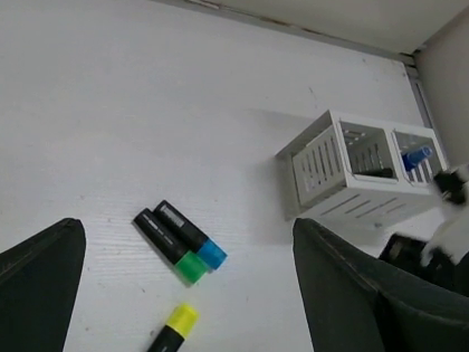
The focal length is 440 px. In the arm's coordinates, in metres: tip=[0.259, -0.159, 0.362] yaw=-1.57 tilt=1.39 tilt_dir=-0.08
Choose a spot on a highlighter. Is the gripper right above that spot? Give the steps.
Highlighter: at (172, 335)
Where the gripper would land: (58, 346)
Error right in the image ≈ 0.115 m
Error up in the image ≈ 0.015 m
Image right, in the arm's axes = (cos(yaw), sin(yaw)) = (cos(-1.57), sin(-1.57)) = (0.001, -1.000)
Image up, in the arm's axes = (-sin(yaw), cos(yaw)) = (1.000, 0.001)
Move = error right × image right + error up × image up = 0.115 × (0.001, -1.000) + 0.015 × (1.000, 0.001) = (0.015, -0.115) m
Target = tip + move = (0.259, -0.159) + (0.015, -0.115) = (0.274, -0.274) m
Distance to move = √(0.015² + (-0.115)²) = 0.116 m
Lined up (within 0.02 m)? 0.116 ≥ 0.02, so no
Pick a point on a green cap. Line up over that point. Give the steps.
Green cap: at (190, 265)
Where the gripper would land: (58, 346)
Error right in the image ≈ 0.134 m
Error up in the image ≈ 0.094 m
Image right, in the arm's axes = (cos(yaw), sin(yaw)) = (cos(-1.57), sin(-1.57)) = (0.001, -1.000)
Image up, in the arm's axes = (-sin(yaw), cos(yaw)) = (1.000, 0.001)
Move = error right × image right + error up × image up = 0.134 × (0.001, -1.000) + 0.094 × (1.000, 0.001) = (0.094, -0.134) m
Target = tip + move = (0.259, -0.159) + (0.094, -0.134) = (0.353, -0.293) m
Distance to move = √(0.094² + (-0.134)²) = 0.164 m
Already lined up (within 0.02 m)? 0.164 ≥ 0.02, so no
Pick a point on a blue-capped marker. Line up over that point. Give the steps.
Blue-capped marker: at (172, 218)
Where the gripper would land: (58, 346)
Error right in the image ≈ 0.109 m
Error up in the image ≈ 0.150 m
Image right, in the arm's axes = (cos(yaw), sin(yaw)) = (cos(-1.57), sin(-1.57)) = (0.001, -1.000)
Image up, in the arm's axes = (-sin(yaw), cos(yaw)) = (1.000, 0.001)
Move = error right × image right + error up × image up = 0.109 × (0.001, -1.000) + 0.150 × (1.000, 0.001) = (0.150, -0.109) m
Target = tip + move = (0.259, -0.159) + (0.150, -0.109) = (0.409, -0.268) m
Distance to move = √(0.150² + (-0.109)²) = 0.185 m
Already lined up (within 0.02 m)? 0.185 ≥ 0.02, so no
